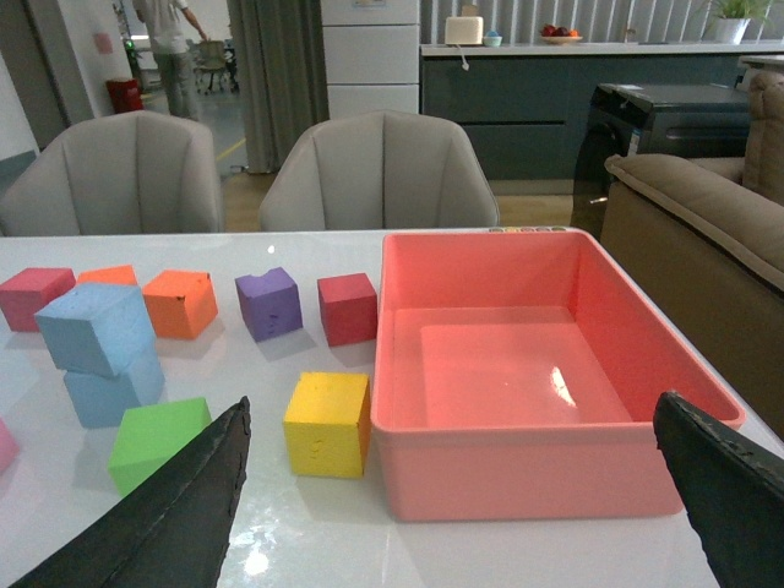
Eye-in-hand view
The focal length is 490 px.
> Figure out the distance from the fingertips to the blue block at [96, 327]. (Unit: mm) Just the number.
389
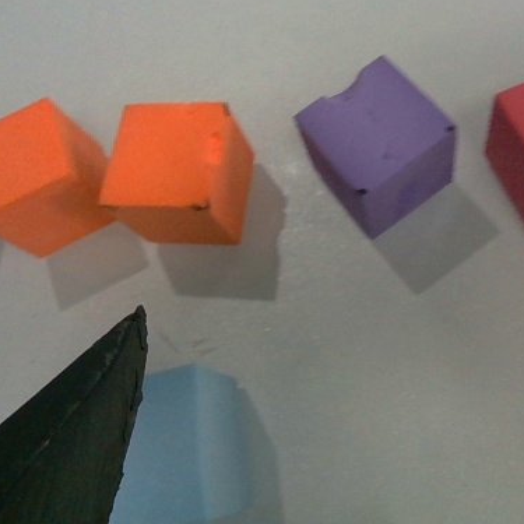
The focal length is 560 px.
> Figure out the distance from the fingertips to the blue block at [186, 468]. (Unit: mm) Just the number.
159
